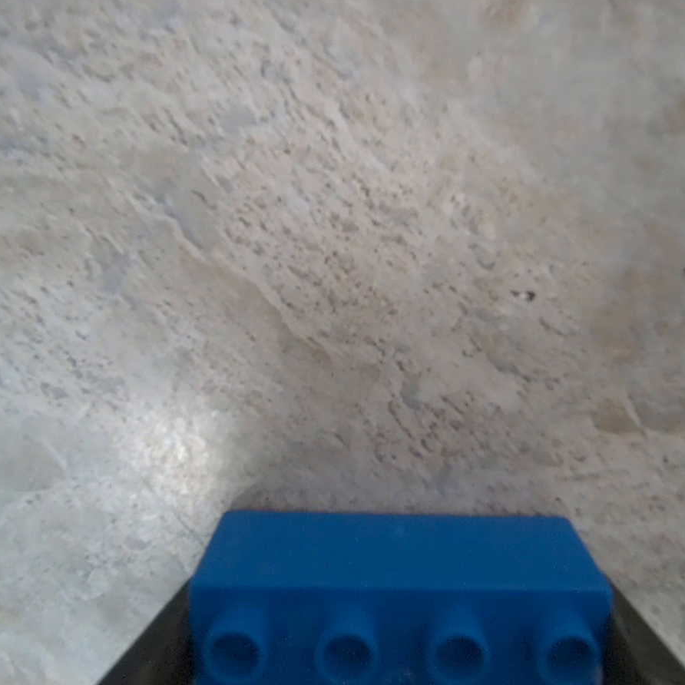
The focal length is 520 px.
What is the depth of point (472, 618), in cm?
7.6
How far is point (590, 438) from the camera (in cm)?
9.8
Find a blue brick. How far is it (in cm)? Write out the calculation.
Pixel: (366, 623)
Opposite edges: (191, 622), (607, 622)
Span in the image = 607 − 191 = 416 px
True span ≈ 6.3 cm
Depth = focal length × true span / span in the image = 520 × 6.3 / 416 = 7.9 cm
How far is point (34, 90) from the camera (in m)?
0.09
